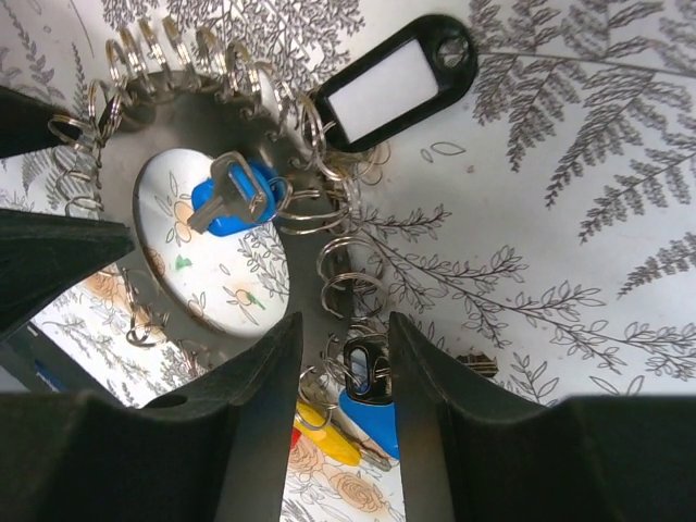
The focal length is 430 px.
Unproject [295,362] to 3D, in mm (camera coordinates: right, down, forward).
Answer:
(-16, 29, 127)

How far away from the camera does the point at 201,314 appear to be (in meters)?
0.21

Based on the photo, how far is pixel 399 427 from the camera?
0.388 ft

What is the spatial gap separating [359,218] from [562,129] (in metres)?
0.06

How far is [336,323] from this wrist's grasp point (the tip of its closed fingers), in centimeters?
1.3

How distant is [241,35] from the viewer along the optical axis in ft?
0.43

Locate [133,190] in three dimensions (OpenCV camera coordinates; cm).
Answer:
(-9.6, -3.4, 19.0)

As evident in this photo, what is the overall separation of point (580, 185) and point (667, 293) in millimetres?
35

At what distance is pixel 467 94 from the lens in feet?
0.36

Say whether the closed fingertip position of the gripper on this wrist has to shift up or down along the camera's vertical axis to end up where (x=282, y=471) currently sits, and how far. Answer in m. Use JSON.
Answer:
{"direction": "down", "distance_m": 0.033}

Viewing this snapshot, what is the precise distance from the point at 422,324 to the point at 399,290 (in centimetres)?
1.4

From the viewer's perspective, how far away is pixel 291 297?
0.17 meters

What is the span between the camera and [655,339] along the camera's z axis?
0.11m

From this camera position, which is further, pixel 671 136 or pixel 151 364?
pixel 151 364

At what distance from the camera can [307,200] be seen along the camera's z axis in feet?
0.47

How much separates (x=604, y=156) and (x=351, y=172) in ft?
0.23

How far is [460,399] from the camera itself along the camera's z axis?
7.5cm

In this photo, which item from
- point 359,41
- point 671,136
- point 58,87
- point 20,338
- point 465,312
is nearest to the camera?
point 671,136

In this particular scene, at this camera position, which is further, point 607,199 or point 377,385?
point 377,385

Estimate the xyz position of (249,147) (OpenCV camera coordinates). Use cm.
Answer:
(-3.4, -4.1, 14.6)

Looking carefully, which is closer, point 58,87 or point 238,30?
point 238,30

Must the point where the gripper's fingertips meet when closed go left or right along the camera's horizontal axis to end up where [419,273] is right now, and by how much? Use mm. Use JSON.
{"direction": "right", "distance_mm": 24}

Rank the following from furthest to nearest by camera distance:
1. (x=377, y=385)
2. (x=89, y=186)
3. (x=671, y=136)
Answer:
(x=89, y=186) > (x=377, y=385) > (x=671, y=136)

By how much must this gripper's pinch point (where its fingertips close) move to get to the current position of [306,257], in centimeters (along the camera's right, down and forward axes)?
(-1.4, -2.2, 0.8)

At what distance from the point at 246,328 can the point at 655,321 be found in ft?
0.51

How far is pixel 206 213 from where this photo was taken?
0.16m

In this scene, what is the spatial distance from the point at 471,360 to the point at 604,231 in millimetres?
60
